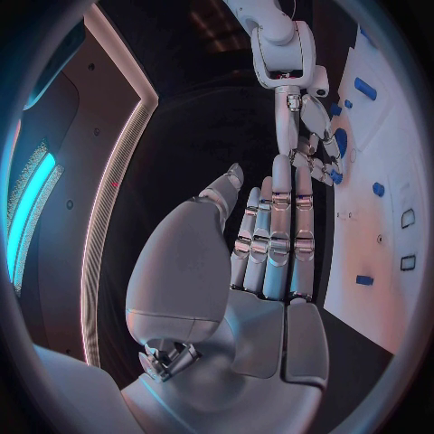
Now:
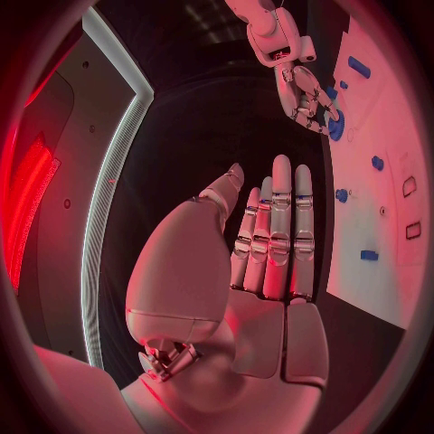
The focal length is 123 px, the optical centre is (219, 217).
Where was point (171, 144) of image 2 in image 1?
[174, 151]
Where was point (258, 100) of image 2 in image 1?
[261, 112]
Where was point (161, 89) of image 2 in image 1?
[165, 95]
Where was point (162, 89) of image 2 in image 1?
[166, 96]
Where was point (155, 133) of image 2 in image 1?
[158, 139]
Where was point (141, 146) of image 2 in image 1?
[145, 151]
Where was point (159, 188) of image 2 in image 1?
[161, 195]
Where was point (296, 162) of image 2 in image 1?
hidden
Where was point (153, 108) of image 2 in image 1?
[157, 113]
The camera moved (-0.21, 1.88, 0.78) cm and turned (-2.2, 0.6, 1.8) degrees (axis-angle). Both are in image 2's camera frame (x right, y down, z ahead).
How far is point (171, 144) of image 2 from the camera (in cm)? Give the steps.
In image 1: (174, 151)
Lens distortion: too large to triangulate
Depth ≈ 80.6 cm
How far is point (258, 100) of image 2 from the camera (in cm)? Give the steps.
In image 1: (261, 112)
Lens distortion: too large to triangulate
Depth ≈ 60.5 cm
